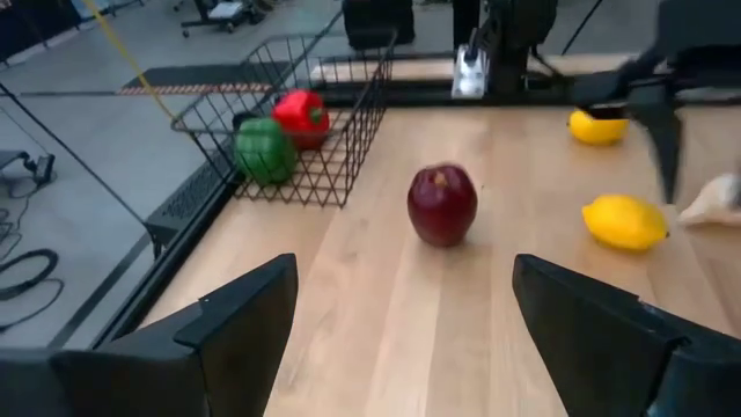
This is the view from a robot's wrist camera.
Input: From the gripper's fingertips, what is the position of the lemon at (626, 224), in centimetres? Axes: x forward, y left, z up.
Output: 23.5, -22.5, 0.9
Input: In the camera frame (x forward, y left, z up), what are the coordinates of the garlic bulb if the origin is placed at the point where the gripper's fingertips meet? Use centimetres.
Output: 25.1, -32.1, 2.4
